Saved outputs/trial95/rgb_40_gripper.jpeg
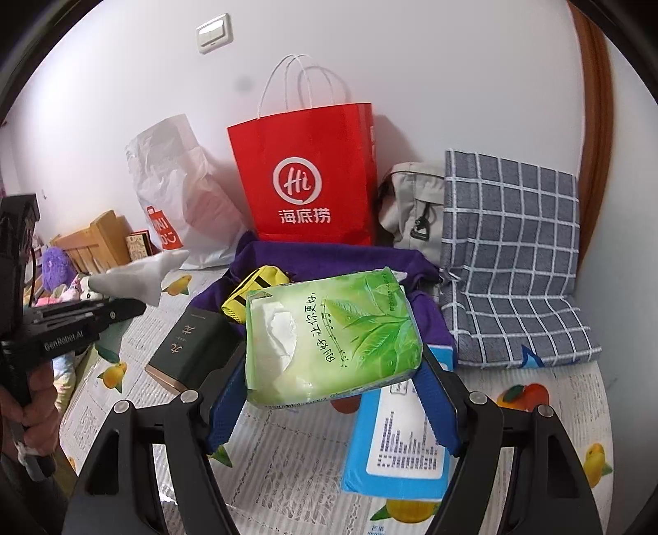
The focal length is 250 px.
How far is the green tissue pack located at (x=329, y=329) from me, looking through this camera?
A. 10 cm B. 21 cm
A. 10 cm

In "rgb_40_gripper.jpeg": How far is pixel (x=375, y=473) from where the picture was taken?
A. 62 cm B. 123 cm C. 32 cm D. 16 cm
D. 16 cm

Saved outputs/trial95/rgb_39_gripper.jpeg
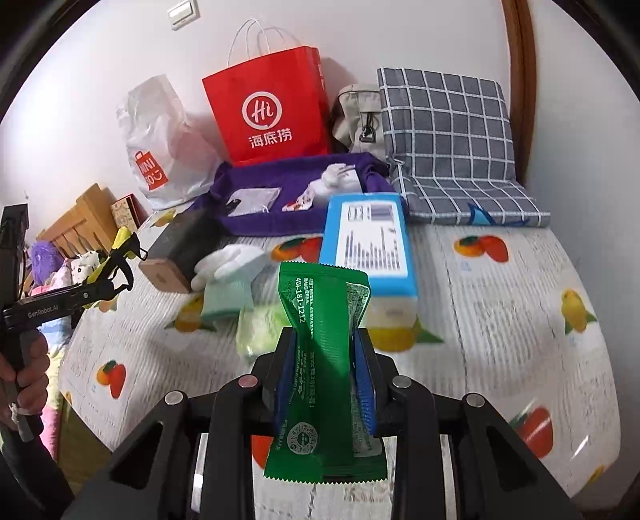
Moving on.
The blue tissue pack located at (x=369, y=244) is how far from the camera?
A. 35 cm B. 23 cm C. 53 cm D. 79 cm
B. 23 cm

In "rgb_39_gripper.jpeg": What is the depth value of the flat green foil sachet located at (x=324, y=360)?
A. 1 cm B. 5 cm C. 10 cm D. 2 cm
C. 10 cm

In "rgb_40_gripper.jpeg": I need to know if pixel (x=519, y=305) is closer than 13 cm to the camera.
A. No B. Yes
A. No

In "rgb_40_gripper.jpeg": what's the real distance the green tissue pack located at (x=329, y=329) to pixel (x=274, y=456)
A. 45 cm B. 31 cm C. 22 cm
C. 22 cm

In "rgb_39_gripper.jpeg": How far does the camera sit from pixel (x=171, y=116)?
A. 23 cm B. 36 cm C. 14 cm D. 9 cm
B. 36 cm

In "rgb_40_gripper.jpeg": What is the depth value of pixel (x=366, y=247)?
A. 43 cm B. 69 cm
A. 43 cm

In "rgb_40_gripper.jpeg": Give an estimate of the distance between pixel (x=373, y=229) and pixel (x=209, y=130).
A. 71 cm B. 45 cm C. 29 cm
B. 45 cm

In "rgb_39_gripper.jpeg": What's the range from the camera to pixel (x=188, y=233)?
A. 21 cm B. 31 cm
B. 31 cm

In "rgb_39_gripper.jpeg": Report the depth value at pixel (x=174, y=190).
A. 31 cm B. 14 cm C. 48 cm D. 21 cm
C. 48 cm

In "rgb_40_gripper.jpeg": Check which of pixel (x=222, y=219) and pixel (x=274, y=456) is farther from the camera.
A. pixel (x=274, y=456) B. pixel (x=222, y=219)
B. pixel (x=222, y=219)

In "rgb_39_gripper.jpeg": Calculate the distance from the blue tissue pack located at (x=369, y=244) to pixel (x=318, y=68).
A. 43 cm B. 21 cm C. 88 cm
A. 43 cm

